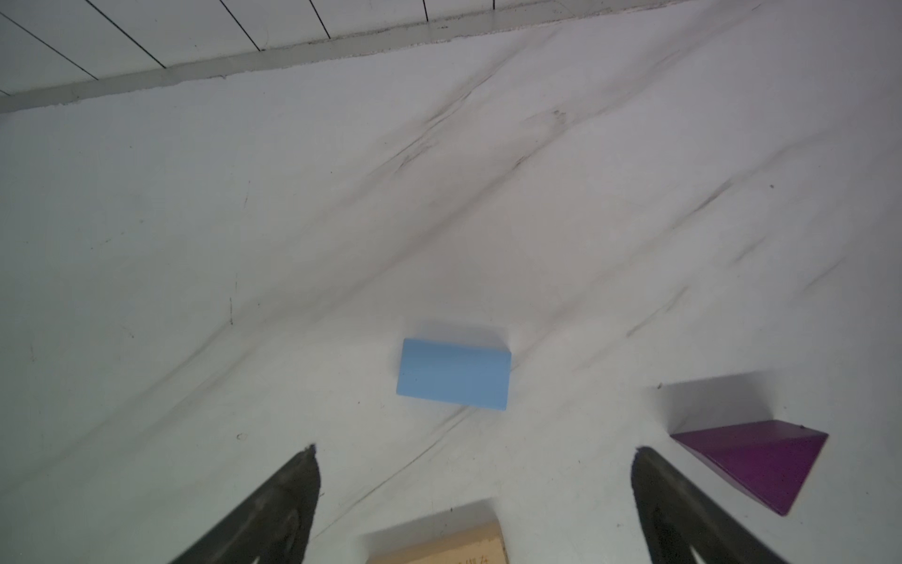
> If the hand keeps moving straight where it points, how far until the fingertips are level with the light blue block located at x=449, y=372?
About 2.7 in along the axis.
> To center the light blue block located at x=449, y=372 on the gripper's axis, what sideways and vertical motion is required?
Move the gripper 0.2 in left and 1.1 in down.
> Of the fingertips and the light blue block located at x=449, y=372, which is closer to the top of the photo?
The light blue block located at x=449, y=372 is closer to the top edge than the fingertips.
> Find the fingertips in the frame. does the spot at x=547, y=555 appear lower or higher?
The spot at x=547, y=555 is lower in the frame.
